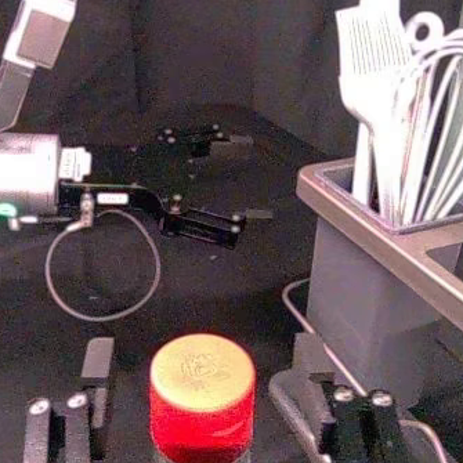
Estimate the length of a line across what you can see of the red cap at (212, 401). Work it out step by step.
True size ~ 2.9 cm
Edge pixels: (148, 401), (254, 401)
Apparent size = 254 - 148 = 106 px
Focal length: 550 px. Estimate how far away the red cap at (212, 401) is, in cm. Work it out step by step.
Distance from the camera = focal length * true size / apparent size = 550 * 2.9 / 106 = 15.0 cm
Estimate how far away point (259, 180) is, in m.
0.643
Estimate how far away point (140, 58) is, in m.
0.823
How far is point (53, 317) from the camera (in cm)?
42.2
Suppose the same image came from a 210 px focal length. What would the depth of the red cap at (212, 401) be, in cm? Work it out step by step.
Distance from the camera = focal length * true size / apparent size = 210 * 2.9 / 106 = 5.7 cm
